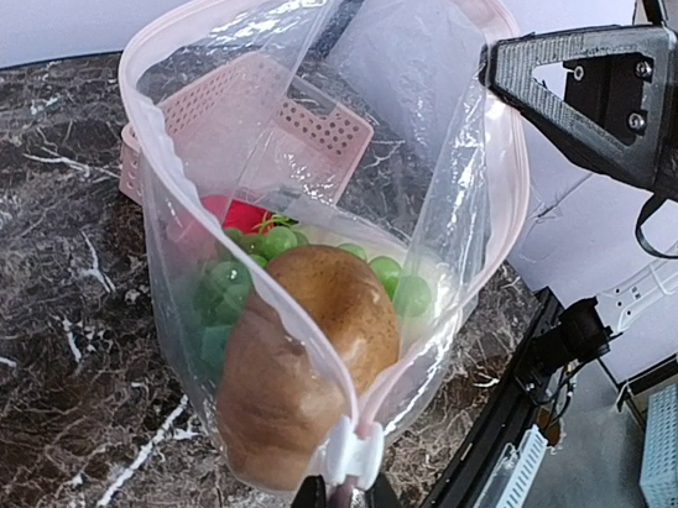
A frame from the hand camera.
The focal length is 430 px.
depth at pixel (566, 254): 75.6 cm.
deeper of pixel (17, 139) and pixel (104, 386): Pixel (17, 139).
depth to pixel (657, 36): 11.4 cm.
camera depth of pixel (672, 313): 64.3 cm.
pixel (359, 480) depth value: 7.9 cm.
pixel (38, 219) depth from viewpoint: 33.2 cm.
